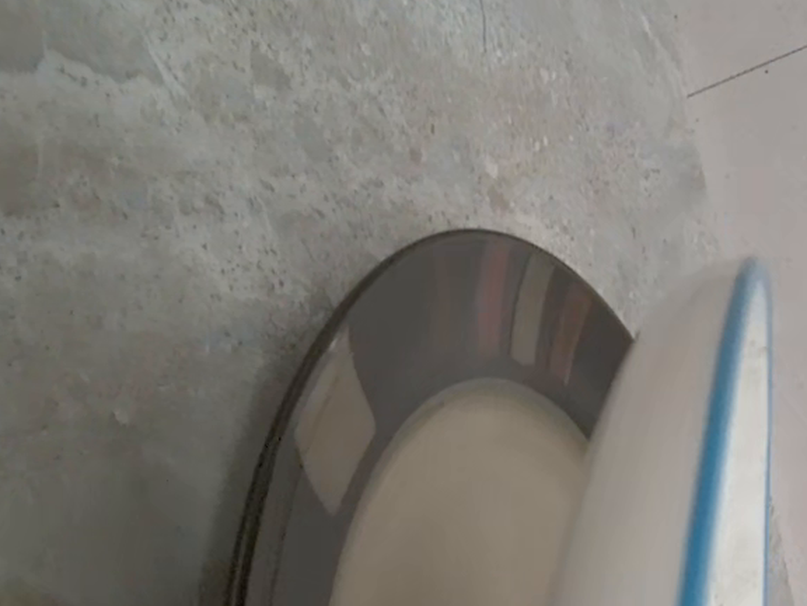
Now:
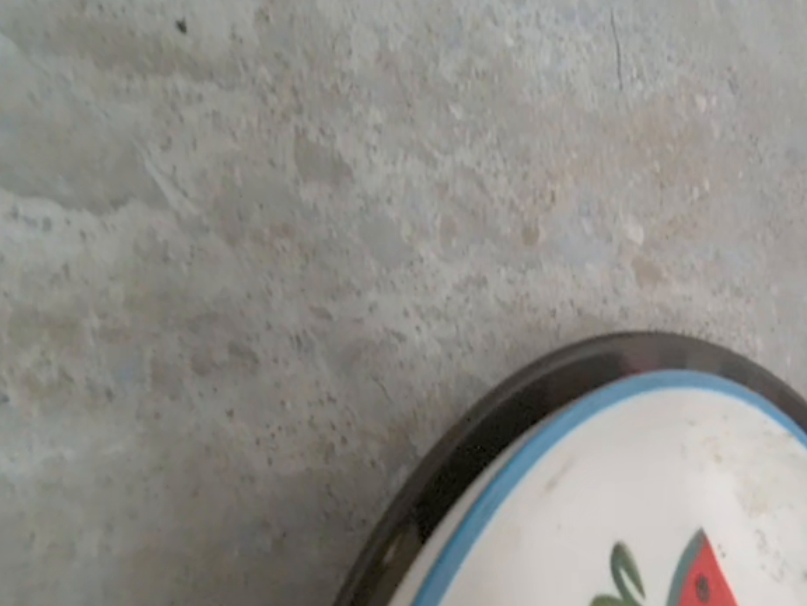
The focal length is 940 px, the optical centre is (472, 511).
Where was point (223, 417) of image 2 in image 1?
[201, 248]
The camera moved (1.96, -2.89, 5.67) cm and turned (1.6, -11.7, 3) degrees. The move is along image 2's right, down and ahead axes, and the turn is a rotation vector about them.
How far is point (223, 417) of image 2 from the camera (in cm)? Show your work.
Match in image 1: (201, 248)
Lens distortion: small, but non-square pixels can throw off triangulation
Depth by eye ~ 13.9 cm
